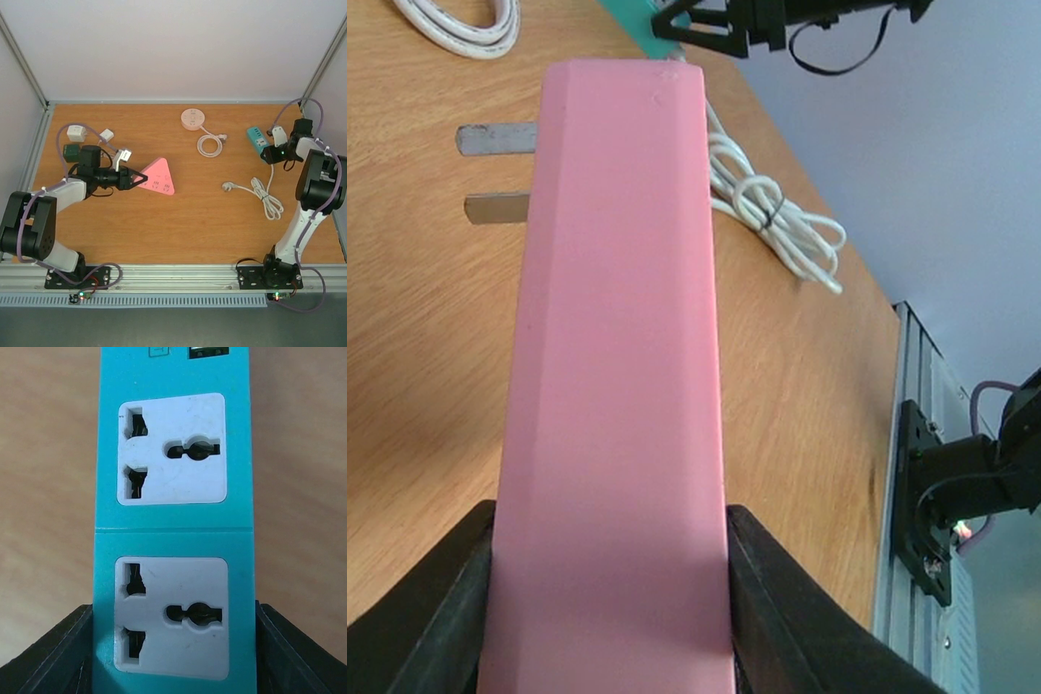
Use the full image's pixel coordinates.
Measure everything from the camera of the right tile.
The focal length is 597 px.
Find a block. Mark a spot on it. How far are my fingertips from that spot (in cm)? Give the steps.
Where the fingertips would meet: at (611, 535), depth: about 9.5 cm
Block: at (613, 314), depth: about 8.8 cm
Forward = object depth - fingertip depth = 8.8 - 9.5 = -0.7 cm
Right of the fingertips: about 0.0 cm
Down from the fingertips: about -3.5 cm
Total distance = sqrt(forward^2 + right^2 + down^2) = sqrt((-0.7)^2 + 0.0^2 + (-3.5)^2) = 3.6 cm
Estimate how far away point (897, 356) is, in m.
0.650
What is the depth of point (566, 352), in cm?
8.6
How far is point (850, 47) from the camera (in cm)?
63.7
